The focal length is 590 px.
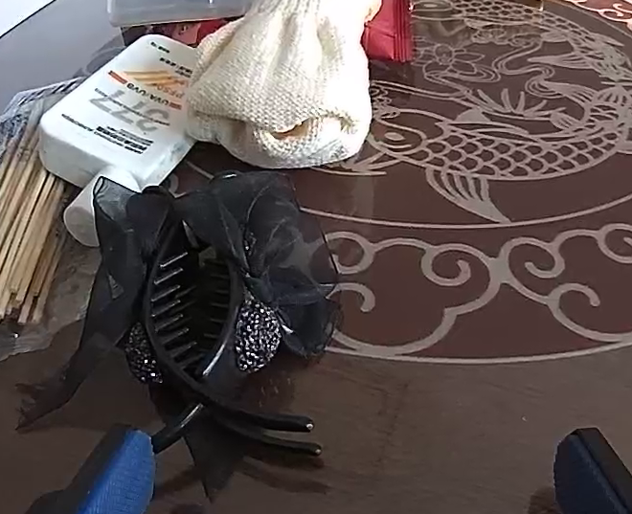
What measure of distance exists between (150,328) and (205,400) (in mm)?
23

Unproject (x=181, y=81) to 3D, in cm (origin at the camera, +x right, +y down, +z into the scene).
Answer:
(-5.7, -7.3, 23.5)

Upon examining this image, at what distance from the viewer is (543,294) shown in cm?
16.9

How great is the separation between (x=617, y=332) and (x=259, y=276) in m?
0.10

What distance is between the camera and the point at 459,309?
0.553ft

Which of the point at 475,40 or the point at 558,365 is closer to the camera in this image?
the point at 558,365

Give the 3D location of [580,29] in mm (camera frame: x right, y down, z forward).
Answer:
(152, -134, 300)

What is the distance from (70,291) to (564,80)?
23.4 cm

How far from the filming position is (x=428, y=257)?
184 mm

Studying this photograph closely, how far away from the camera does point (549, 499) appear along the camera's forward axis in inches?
4.91

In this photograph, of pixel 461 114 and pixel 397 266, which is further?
pixel 461 114

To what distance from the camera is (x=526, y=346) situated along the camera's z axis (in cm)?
15.6

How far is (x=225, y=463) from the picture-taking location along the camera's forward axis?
142mm

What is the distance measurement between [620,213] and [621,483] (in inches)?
5.18

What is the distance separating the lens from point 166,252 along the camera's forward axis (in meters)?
0.16

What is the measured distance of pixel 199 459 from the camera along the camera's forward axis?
0.469 ft

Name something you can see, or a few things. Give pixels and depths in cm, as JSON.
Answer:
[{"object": "sticks", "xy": [9, 248], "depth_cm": 18.7}]

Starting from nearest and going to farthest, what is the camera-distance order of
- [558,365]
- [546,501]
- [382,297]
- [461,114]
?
[546,501] → [558,365] → [382,297] → [461,114]
